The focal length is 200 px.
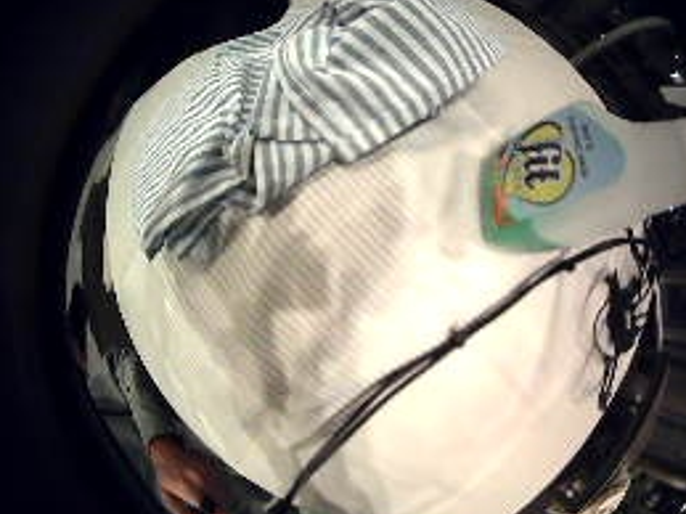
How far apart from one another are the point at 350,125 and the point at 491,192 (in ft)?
0.345

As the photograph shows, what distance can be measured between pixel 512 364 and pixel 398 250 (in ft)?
0.492

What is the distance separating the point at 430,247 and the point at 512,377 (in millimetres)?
148

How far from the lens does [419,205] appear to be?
0.135 metres

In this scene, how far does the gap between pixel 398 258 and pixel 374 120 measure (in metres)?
0.094

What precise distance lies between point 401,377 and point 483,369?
7.9cm

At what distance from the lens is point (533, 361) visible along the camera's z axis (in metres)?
0.118

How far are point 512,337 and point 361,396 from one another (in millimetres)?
137

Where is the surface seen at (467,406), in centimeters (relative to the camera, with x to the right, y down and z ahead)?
(10.1, 12.8, 11.9)

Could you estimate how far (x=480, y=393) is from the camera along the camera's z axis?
12.0 centimetres

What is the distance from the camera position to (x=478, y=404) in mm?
119

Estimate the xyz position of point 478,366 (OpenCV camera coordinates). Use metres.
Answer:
(0.108, 0.090, 0.124)

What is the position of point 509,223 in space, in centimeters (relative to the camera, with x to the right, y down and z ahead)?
(10.1, -2.3, 9.6)

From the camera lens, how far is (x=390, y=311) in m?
0.130

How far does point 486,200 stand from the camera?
4.73 inches

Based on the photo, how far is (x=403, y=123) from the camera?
0.117 meters

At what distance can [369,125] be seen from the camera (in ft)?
0.382

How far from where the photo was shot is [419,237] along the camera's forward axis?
13.3 centimetres
